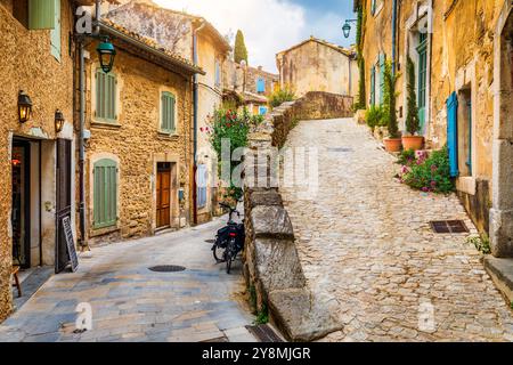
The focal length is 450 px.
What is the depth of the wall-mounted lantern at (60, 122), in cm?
743.4
